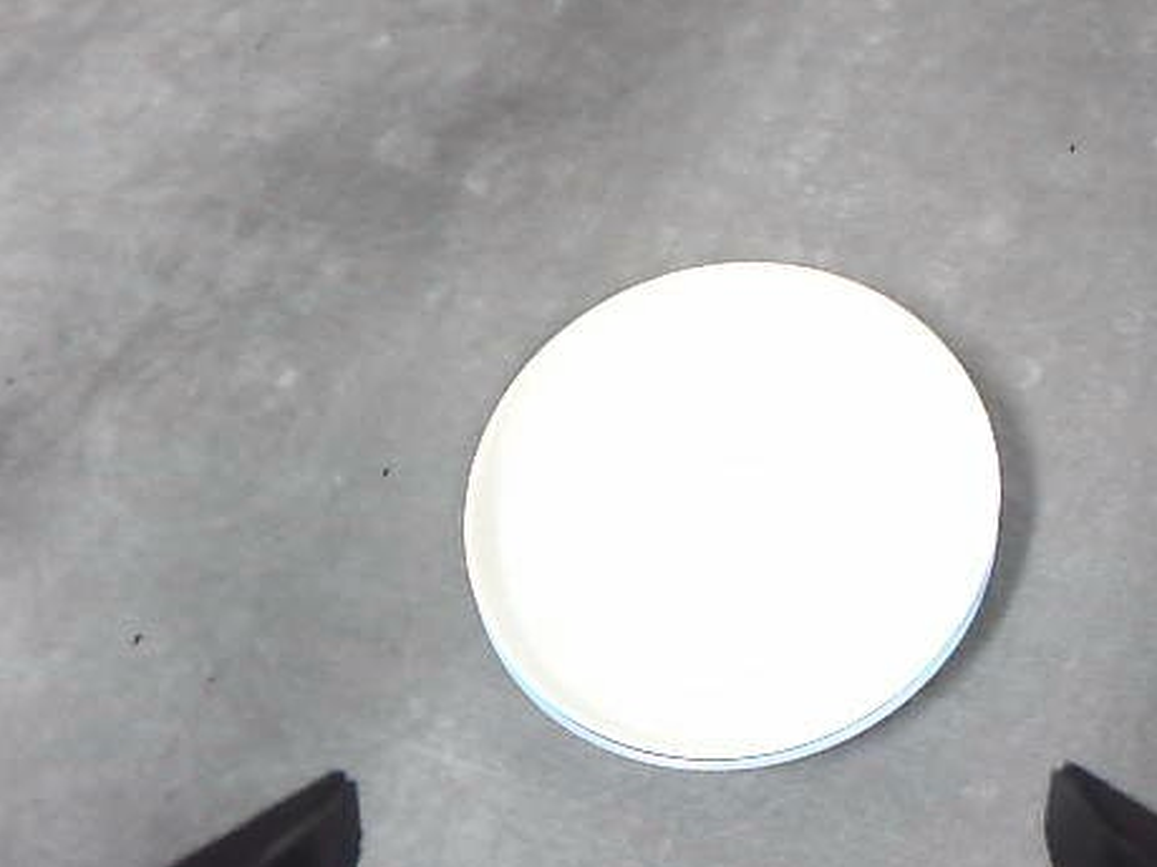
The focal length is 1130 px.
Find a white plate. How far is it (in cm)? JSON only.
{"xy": [737, 492], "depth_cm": 46.0}
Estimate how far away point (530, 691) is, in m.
0.417
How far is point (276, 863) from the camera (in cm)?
10.1
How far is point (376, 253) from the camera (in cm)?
56.0
